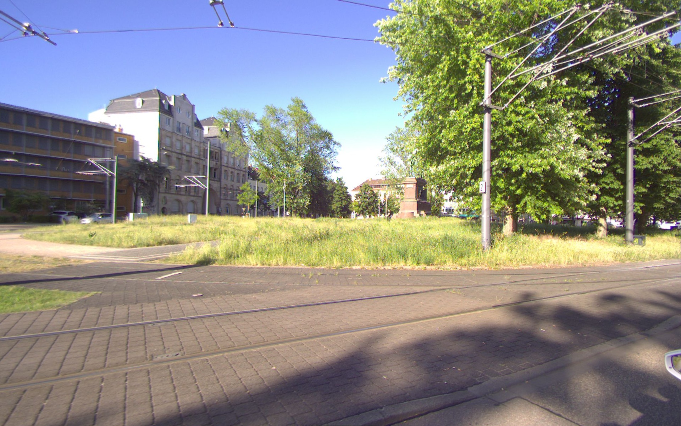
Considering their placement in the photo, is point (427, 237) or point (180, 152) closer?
point (427, 237)

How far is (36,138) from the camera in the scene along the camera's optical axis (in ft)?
178

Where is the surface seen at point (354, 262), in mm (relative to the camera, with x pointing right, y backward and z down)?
(327, -9951, 1277)

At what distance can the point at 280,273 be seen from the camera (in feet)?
27.4

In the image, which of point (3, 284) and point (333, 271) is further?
point (333, 271)

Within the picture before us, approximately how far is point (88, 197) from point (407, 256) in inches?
2678

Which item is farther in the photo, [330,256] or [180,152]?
[180,152]

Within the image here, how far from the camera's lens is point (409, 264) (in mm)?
10020

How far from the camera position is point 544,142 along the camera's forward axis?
43.9 ft

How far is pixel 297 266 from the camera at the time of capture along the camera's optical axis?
9280 mm

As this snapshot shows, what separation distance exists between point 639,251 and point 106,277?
764 inches

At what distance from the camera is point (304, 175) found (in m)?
62.4

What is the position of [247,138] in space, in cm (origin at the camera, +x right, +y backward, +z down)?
(-1683, -6117, -1297)

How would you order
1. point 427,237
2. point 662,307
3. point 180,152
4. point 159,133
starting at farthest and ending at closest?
point 180,152
point 159,133
point 427,237
point 662,307

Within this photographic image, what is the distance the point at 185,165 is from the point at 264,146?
26.2 m

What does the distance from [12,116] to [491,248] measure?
245 feet

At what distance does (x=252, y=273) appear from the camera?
324 inches

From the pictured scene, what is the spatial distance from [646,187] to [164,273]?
2995cm

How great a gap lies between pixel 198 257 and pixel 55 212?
51.4 metres

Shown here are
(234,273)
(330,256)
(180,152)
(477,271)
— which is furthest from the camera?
(180,152)

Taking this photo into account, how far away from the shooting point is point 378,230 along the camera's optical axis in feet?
51.4

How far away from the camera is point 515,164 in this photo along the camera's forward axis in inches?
521

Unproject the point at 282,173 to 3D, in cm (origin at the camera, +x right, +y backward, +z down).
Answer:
(-1034, -5963, -683)
